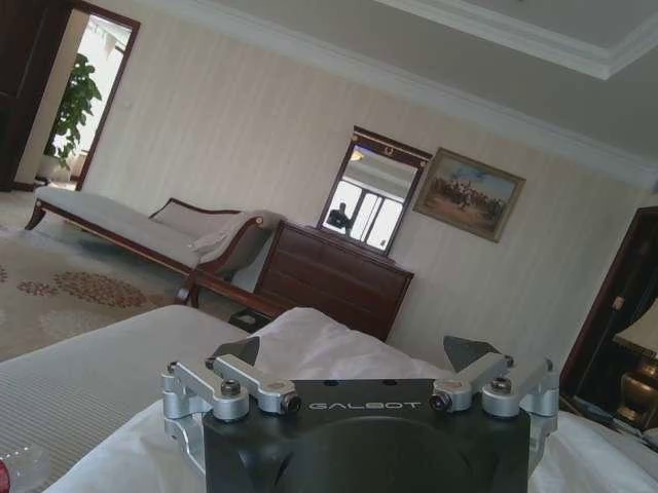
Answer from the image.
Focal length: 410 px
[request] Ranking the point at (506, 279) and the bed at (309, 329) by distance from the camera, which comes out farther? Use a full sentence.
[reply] Looking at the point at (506, 279) and the bed at (309, 329), the one further back is the point at (506, 279).
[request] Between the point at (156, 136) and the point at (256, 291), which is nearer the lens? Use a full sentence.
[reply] Of the point at (256, 291) and the point at (156, 136), the shallower in depth is the point at (256, 291).
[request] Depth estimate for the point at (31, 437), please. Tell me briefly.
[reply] The point at (31, 437) sits 0.75 m from the camera.
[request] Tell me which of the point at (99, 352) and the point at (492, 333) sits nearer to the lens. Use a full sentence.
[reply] In the comparison between the point at (99, 352) and the point at (492, 333), the closer to the camera is the point at (99, 352).
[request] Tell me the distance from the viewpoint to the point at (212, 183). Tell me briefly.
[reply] The point at (212, 183) is at a depth of 3.84 m.
